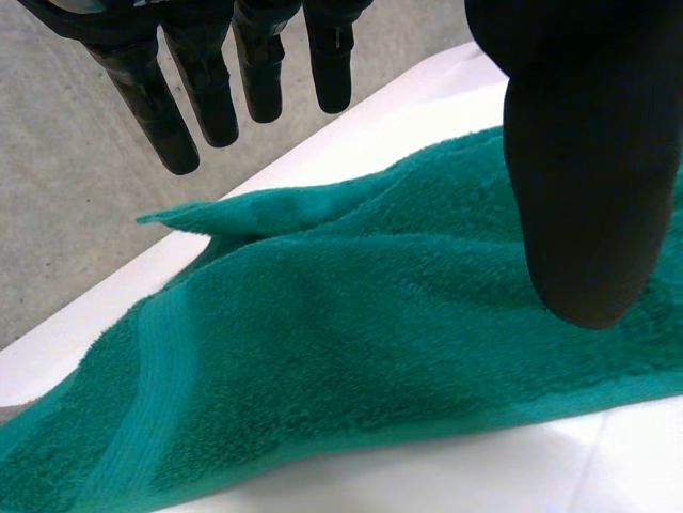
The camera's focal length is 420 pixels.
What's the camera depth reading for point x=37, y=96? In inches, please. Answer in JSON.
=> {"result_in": 18.1}
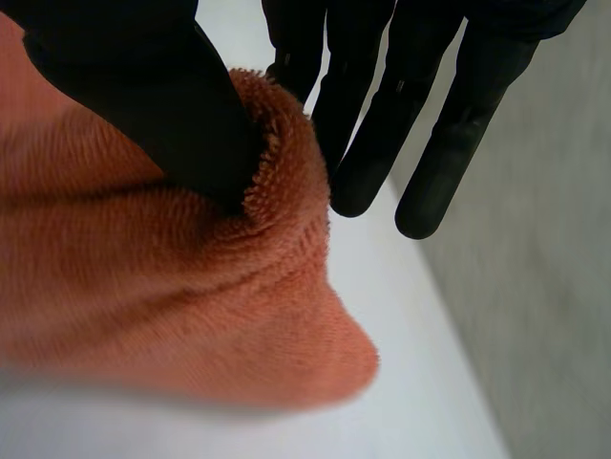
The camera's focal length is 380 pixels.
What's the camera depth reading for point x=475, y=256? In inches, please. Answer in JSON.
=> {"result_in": 23.5}
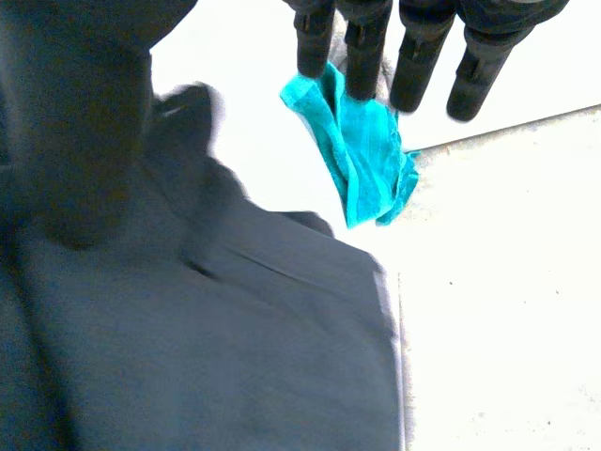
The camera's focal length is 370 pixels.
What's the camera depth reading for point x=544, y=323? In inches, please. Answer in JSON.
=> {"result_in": 23.0}
